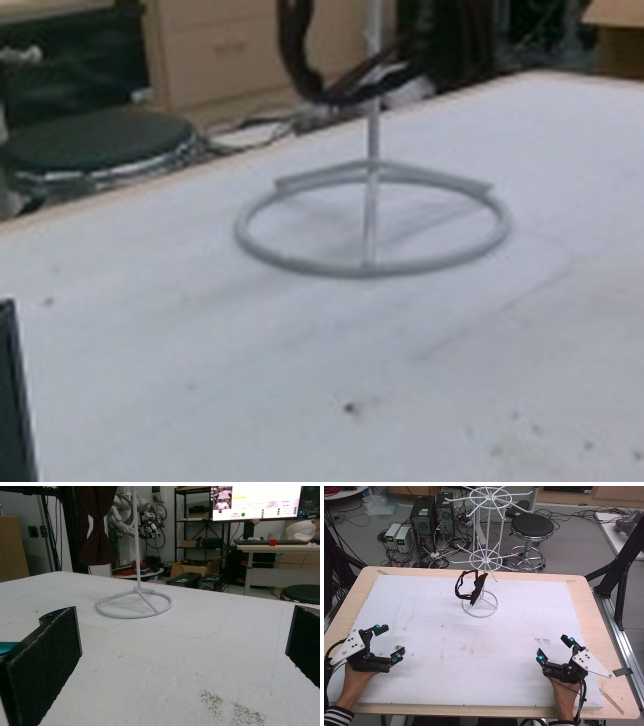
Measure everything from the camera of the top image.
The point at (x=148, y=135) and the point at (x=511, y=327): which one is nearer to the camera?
the point at (x=511, y=327)

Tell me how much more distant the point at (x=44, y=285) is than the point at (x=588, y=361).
8.1 cm

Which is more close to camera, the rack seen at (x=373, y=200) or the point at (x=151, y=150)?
the rack seen at (x=373, y=200)

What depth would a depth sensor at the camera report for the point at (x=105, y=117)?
146.0 cm

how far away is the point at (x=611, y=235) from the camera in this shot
39.5 cm

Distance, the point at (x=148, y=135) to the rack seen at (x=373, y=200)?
98.1 cm

